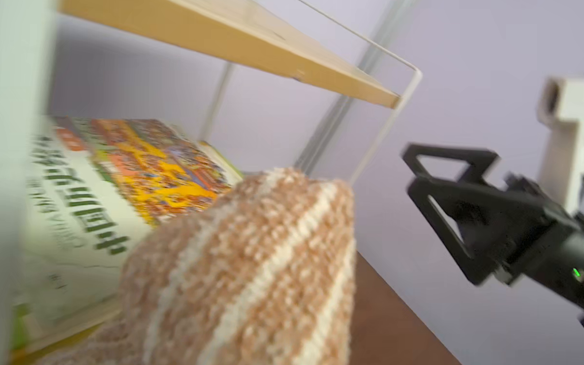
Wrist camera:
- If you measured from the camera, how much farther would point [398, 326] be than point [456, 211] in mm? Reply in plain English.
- Point [398, 326] is 352 millimetres farther back.
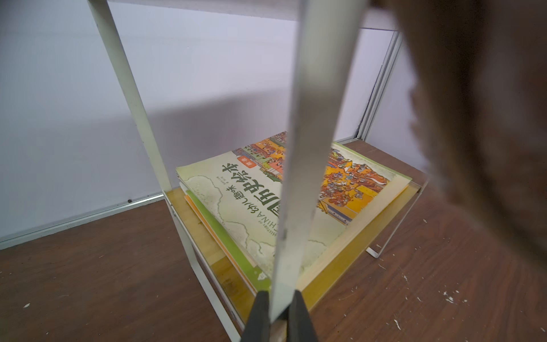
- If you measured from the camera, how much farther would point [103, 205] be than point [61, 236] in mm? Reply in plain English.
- Point [103, 205] is 54 millimetres farther back.
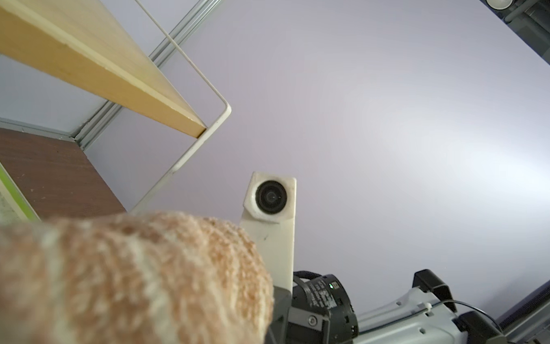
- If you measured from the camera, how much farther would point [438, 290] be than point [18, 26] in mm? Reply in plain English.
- Point [438, 290] is 264 millimetres farther back.
